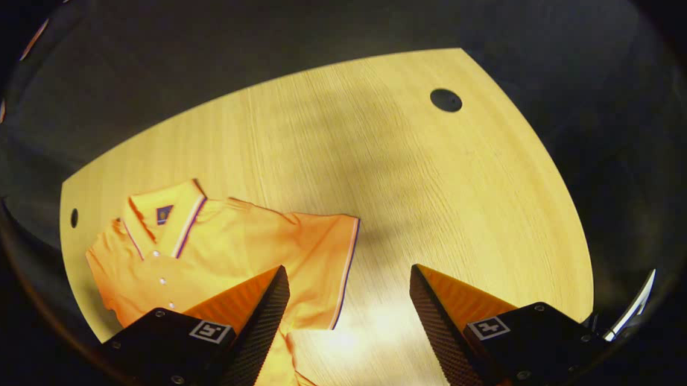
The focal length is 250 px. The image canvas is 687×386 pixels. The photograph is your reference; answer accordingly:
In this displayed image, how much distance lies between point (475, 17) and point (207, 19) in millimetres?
408

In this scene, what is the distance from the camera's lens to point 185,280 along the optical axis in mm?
238

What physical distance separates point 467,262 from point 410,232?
84 millimetres

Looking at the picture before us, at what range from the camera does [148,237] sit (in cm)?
25.6

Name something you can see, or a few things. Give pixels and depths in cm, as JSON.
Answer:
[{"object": "wooden table", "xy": [386, 152], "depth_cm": 29.8}, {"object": "orange polo shirt", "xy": [222, 249], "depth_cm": 26.6}]

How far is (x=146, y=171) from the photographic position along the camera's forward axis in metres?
0.311

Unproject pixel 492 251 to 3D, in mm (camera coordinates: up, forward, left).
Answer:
(-86, 247, -182)

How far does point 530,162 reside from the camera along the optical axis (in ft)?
0.914

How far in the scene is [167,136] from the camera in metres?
0.330

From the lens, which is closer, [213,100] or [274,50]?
[274,50]

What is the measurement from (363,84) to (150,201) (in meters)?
0.396

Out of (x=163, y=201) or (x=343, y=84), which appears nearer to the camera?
(x=163, y=201)

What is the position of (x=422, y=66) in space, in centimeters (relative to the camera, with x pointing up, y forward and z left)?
(24.3, 34.1, -13.8)

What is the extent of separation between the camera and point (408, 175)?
0.940 feet

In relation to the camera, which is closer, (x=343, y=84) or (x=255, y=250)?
(x=255, y=250)

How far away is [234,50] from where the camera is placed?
24.9 cm

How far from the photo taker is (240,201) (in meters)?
0.288

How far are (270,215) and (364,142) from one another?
0.160 meters
